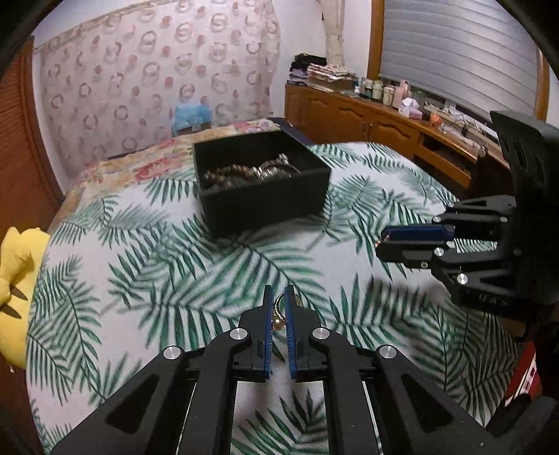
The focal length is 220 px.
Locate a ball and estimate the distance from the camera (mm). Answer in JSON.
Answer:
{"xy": [278, 323], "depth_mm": 151}

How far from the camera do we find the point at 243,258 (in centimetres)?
19.4

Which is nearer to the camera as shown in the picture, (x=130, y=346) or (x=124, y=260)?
(x=130, y=346)

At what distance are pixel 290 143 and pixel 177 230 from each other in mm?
180

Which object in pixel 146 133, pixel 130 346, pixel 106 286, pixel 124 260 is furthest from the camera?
pixel 146 133

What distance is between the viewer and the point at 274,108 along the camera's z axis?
6.516 ft

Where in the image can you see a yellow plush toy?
(17,277)

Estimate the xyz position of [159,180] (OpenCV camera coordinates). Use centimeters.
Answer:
(-18.2, -8.8, 28.0)

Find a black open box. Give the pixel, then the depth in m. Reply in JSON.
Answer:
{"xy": [262, 182], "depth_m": 0.181}

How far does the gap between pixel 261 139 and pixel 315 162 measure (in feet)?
0.317

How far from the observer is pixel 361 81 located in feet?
4.661

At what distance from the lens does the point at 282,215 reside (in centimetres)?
22.1

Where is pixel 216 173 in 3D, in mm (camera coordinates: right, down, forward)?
(-86, -88, 273)

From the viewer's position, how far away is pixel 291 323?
88 millimetres

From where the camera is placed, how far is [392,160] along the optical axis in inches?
14.41

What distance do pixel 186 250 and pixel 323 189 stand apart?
0.151 meters

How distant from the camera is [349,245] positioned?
20.9 centimetres

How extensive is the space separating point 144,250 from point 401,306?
10.12 inches

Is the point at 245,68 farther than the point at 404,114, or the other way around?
the point at 245,68

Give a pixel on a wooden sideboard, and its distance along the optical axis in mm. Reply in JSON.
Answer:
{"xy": [367, 119], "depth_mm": 1232}

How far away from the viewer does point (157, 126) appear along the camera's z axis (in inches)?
61.08
